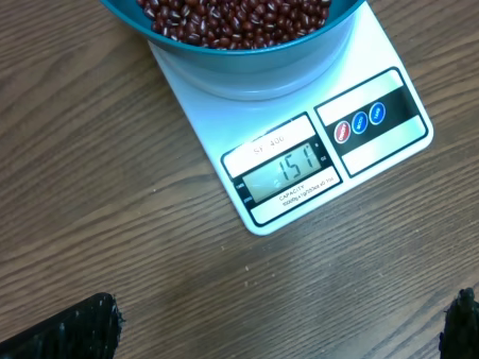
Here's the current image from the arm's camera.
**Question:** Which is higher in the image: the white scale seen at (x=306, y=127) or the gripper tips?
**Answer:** the white scale seen at (x=306, y=127)

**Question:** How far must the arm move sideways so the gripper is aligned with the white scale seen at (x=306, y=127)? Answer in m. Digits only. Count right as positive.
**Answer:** 0.013

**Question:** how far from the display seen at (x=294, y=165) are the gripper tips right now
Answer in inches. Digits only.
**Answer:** 6.0

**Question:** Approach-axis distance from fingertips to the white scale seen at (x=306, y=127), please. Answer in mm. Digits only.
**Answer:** 162

